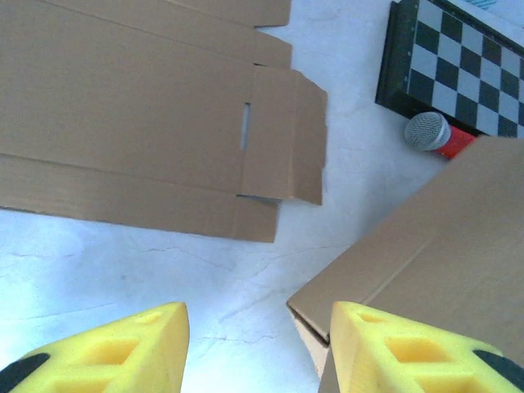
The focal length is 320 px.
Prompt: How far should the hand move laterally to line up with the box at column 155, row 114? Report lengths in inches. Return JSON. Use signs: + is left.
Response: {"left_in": 4.2}

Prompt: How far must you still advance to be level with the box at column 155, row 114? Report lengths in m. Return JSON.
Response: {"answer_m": 0.270}

